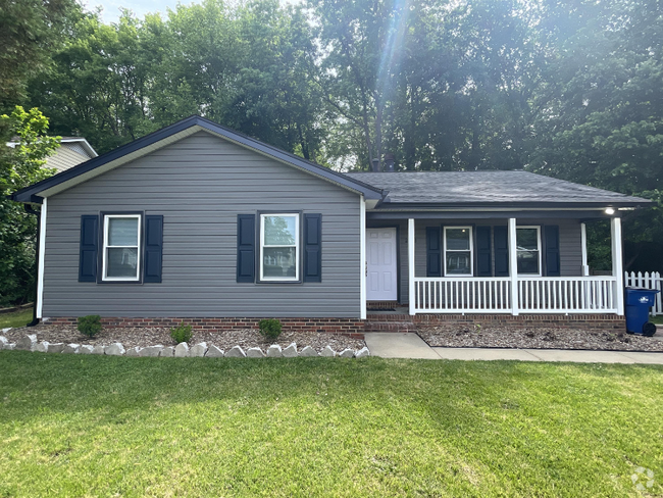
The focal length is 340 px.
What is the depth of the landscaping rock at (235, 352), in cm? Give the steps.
Opposite edges: (225, 354), (245, 355)
True span ≈ 31.9 cm
Span in the image = √((245 - 225)² + (355 - 354)²) = 20 px
Depth = focal length × true span / span in the image = 340 × 31.9 / 20 = 542.3 cm
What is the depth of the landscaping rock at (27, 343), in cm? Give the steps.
Opposite edges: (16, 343), (36, 343)
True span ≈ 32.1 cm
Span in the image = 36 - 16 = 20 px
Depth = focal length × true span / span in the image = 340 × 32.1 / 20 = 545.7 cm
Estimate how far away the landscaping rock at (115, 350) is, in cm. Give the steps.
Opposite edges: (104, 350), (125, 350)
True span ≈ 34.4 cm
Span in the image = 125 - 104 = 21 px
Depth = focal length × true span / span in the image = 340 × 34.4 / 21 = 557.0 cm
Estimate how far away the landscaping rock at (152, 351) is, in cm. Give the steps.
Opposite edges: (139, 350), (161, 350)
True span ≈ 35.3 cm
Span in the image = 161 - 139 = 22 px
Depth = focal length × true span / span in the image = 340 × 35.3 / 22 = 545.5 cm
